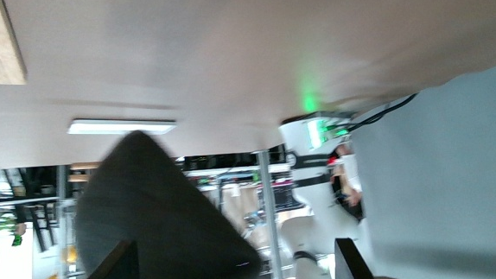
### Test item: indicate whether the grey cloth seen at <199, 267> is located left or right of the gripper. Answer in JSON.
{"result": "left"}

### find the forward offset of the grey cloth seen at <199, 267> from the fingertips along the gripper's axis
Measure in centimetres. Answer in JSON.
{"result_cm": 5}

